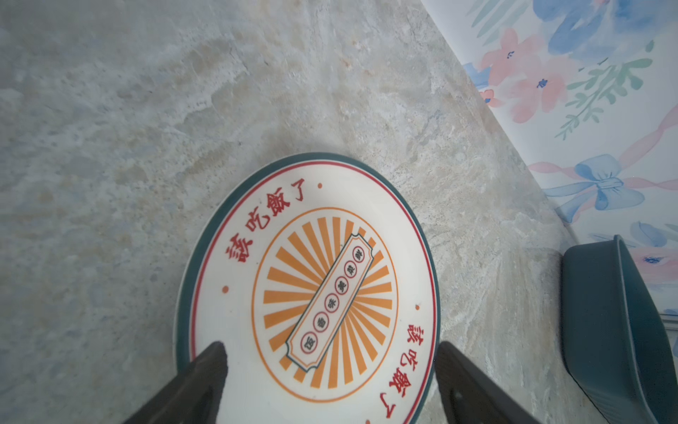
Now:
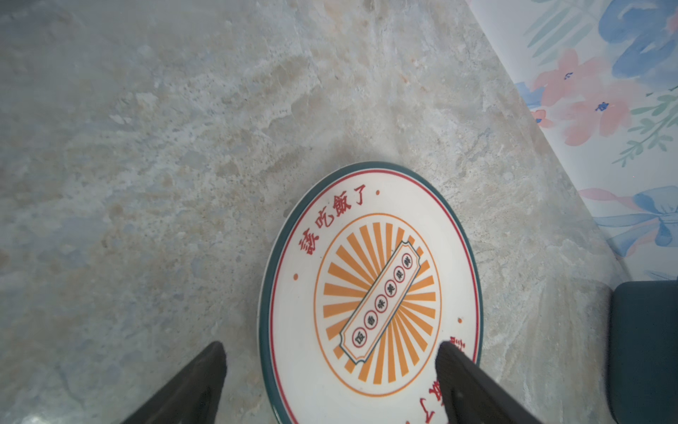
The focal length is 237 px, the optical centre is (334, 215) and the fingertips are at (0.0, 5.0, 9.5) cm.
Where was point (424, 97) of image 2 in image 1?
[369, 81]
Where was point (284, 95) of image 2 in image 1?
[201, 85]
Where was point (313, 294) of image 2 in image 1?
[250, 305]
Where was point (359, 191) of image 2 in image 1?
[298, 186]
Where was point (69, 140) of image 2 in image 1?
out of view
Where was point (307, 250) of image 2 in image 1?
[238, 257]
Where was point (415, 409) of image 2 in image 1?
[375, 406]
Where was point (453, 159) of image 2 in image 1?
[404, 144]
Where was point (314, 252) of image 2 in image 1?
[247, 259]
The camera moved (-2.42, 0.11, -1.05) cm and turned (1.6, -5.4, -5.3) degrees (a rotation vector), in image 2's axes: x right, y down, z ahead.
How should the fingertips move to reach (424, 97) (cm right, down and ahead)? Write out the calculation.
In image 1: (369, 81)
Lens distortion: small, but non-square pixels can throw off triangulation
Depth by eye: about 23.0 cm
Right of the camera: about 8.8 cm
Down from the camera: about -10.8 cm
Offset = (right, down, depth) - fingertips = (8.8, -10.8, 23.0) - (0.0, 5.0, 9.5) = (8.8, -15.8, 13.5) cm
If I closed now, would that point be between the fingertips? no
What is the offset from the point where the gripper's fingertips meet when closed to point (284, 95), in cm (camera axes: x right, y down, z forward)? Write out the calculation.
In image 1: (201, 85)
Lens distortion: small
With the camera's turn undone = (201, 85) rotated by (-1.6, 5.4, 5.3) degrees = (242, 89)
Disparity in x = 242 - 284 = -42 px
Pixels from centre = 242 - 334 = -92 px
Depth = (focal length * move right - pixels from centre * move ahead) / disparity = (237 * (-2.42) - (-92) * (-1.05)) / (-42) = (-573.54 - 96.6) / (-42) = -670.14 / (-42) = 16.0 cm
Right of the camera: about -3.4 cm
Down from the camera: about -7.6 cm
Offset = (right, down, depth) - fingertips = (-3.4, -7.6, 16.0) - (0.0, 5.0, 9.5) = (-3.4, -12.6, 6.5) cm
If I closed now, would that point be between the fingertips? no
